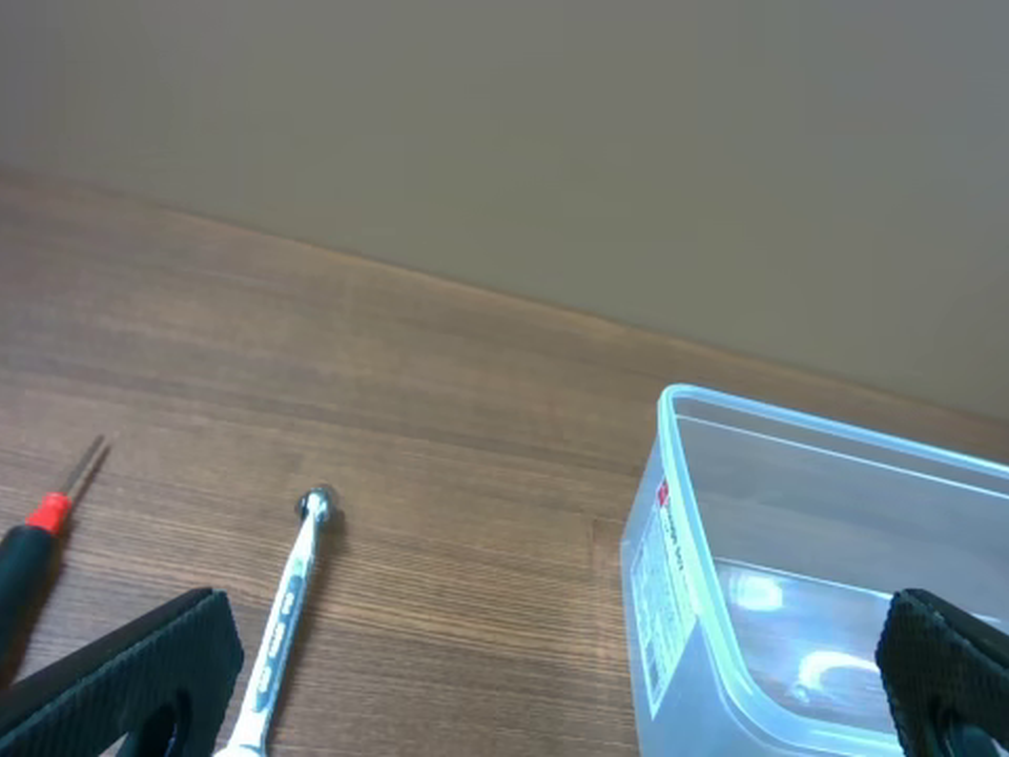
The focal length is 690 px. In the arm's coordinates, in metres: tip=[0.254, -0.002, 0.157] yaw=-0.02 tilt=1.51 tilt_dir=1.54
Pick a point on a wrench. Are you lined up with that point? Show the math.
Wrench: pixel (318, 501)
Going straight down, the gripper lands: below the image
Offset right in the image ≈ -0.074 m
Offset up in the image ≈ 0.178 m
Image right, in the arm's axes = (cos(yaw), sin(yaw)) = (cos(-0.02), sin(-0.02)) = (1.000, -0.020)
Image up, in the arm's axes = (-sin(yaw), cos(yaw)) = (0.020, 1.000)
Move = offset right × image right + offset up × image up = -0.074 × (1.000, -0.020) + 0.178 × (0.020, 1.000) = (-0.070, 0.179) m
Target = tip + move = (0.254, -0.002) + (-0.070, 0.179) = (0.184, 0.177) m
Distance to move = √((-0.070)² + 0.179²) = 0.192 m
Lined up (within 0.02 m)? 0.192 ≥ 0.02, so no
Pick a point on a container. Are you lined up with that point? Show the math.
Container: pixel (804, 514)
Going straight down, the gripper lands: below the image
Offset right in the image ≈ 0.173 m
Offset up in the image ≈ 0.222 m
Image right, in the arm's axes = (cos(yaw), sin(yaw)) = (cos(-0.02), sin(-0.02)) = (1.000, -0.020)
Image up, in the arm's axes = (-sin(yaw), cos(yaw)) = (0.020, 1.000)
Move = offset right × image right + offset up × image up = 0.173 × (1.000, -0.020) + 0.222 × (0.020, 1.000) = (0.177, 0.219) m
Target = tip + move = (0.254, -0.002) + (0.177, 0.219) = (0.431, 0.217) m
Distance to move = √(0.177² + 0.219²) = 0.282 m
Lined up (within 0.02 m)? 0.282 ≥ 0.02, so no
